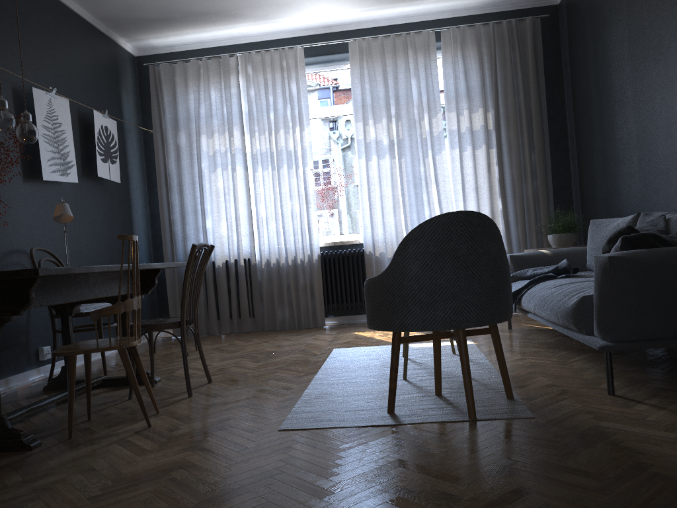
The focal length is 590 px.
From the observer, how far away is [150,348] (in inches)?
134

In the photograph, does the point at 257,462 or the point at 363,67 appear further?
the point at 363,67

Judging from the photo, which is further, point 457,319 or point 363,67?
point 363,67

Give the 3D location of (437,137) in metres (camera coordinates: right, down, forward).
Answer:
(0.95, -1.21, 5.61)

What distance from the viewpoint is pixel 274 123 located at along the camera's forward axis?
578 centimetres

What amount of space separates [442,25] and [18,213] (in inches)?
165

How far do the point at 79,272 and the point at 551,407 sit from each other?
2.01 m

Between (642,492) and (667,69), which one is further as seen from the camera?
(667,69)

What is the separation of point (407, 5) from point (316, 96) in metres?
1.27

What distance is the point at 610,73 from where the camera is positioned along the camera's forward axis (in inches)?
178

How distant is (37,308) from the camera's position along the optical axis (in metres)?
4.16

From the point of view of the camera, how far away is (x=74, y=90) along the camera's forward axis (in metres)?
4.88

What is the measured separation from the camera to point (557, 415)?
7.38 feet

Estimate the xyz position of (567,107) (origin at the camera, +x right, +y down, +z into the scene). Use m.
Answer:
(2.22, -1.51, 5.67)

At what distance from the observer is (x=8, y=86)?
13.2 ft

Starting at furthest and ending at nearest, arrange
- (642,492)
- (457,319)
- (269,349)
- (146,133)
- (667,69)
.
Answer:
(146,133) → (269,349) → (667,69) → (457,319) → (642,492)

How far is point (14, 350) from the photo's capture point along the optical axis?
387cm

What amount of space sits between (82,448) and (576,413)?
1.94 metres

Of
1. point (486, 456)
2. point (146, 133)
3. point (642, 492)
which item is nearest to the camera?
point (642, 492)

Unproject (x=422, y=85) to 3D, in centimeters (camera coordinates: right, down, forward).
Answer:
(81, -172, 568)

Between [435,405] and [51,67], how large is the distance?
399 cm

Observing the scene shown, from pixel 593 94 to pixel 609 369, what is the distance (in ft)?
10.7

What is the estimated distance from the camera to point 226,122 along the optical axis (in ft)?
19.4
